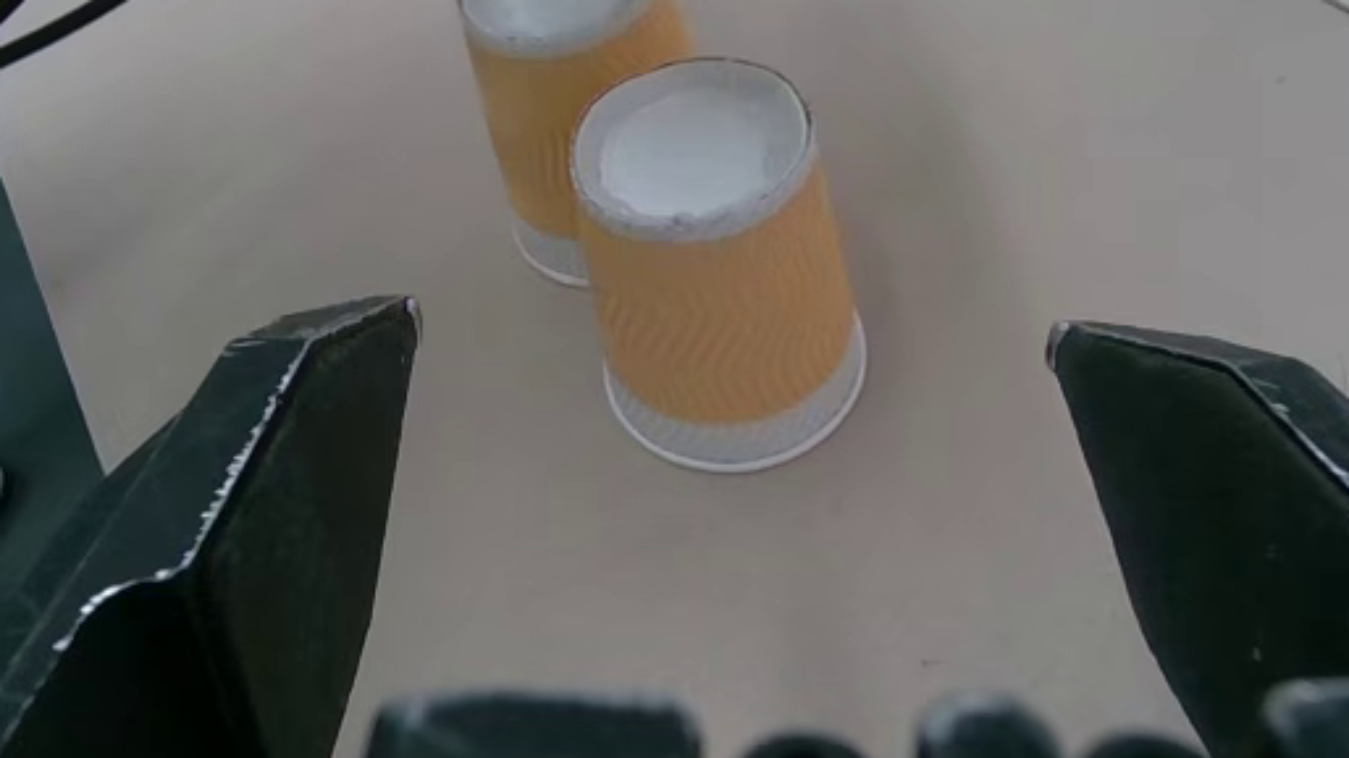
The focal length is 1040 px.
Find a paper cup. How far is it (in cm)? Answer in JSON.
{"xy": [736, 347], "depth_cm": 23.0}
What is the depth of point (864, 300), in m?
0.29
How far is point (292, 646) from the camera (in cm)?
6.7
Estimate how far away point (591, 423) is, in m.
0.28
